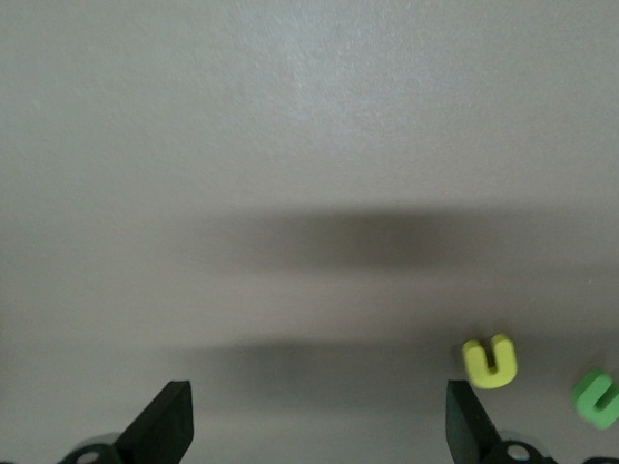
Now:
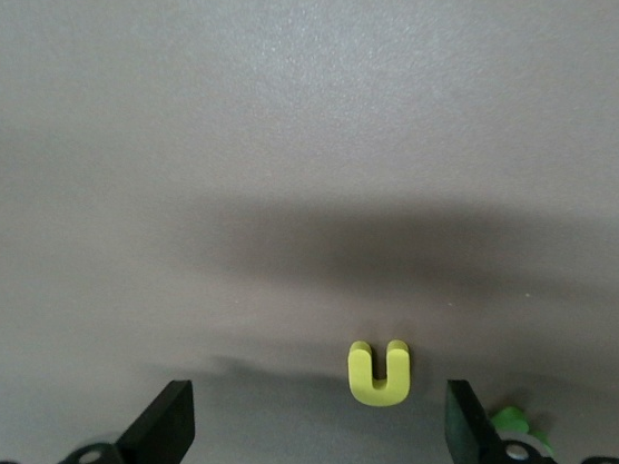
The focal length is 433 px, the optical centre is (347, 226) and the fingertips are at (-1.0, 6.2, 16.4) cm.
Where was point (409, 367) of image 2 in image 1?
[514, 353]
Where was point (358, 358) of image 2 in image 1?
[474, 353]
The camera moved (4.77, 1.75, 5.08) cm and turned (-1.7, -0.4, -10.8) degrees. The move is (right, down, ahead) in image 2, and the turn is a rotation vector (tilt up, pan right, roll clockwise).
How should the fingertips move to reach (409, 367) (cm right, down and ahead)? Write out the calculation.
In image 1: (514, 353)
Lens distortion: small
Without the rotation = (514, 353) rotated by (1.7, 0.4, 10.8) degrees = (490, 369)
Disparity in x = 490 − 409 = 81 px
Pixels from centre = 490 − 347 = 143 px
Depth = (focal length × move right − pixels from centre × move ahead) ÷ disparity = (433 × 4.77 − 143 × 5.08) ÷ 81 = (2065.41 − 726.44) ÷ 81 = 1338.97 ÷ 81 = 16.5 cm
Right of the camera = (x − centre x) × depth ÷ focal length = (409 − 347) × 16.5 ÷ 433 = 2.4 cm
Down from the camera = (y − centre y) × depth ÷ focal length = (367 − 226) × 16.5 ÷ 433 = 5.4 cm
From the fingertips = (right, down, depth) − fingertips = (2.4, 5.4, 16.5) − (-1.0, 6.2, 16.4) = (3.4, -0.8, 0.1) cm
Between the fingers? maybe
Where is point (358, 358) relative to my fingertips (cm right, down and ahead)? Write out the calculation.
In image 1: (474, 353)
Lens distortion: small
Without the rotation = (474, 353) rotated by (1.7, 0.4, 10.8) degrees = (451, 361)
Disparity in x = 451 − 358 = 93 px
Pixels from centre = 451 − 347 = 104 px
Depth = (focal length × move right − pixels from centre × move ahead) ÷ disparity = (433 × 4.77 − 104 × 5.08) ÷ 93 = (2065.41 − 528.32) ÷ 93 = 1537.09 ÷ 93 = 16.5 cm
Right of the camera = (x − centre x) × depth ÷ focal length = (358 − 347) × 16.5 ÷ 433 = 0.4 cm
Down from the camera = (y − centre y) × depth ÷ focal length = (358 − 226) × 16.5 ÷ 433 = 5.0 cm
From the fingertips = (right, down, depth) − fingertips = (0.4, 5.0, 16.5) − (-1.0, 6.2, 16.4) = (1.4, -1.2, 0.1) cm
Between the fingers? maybe
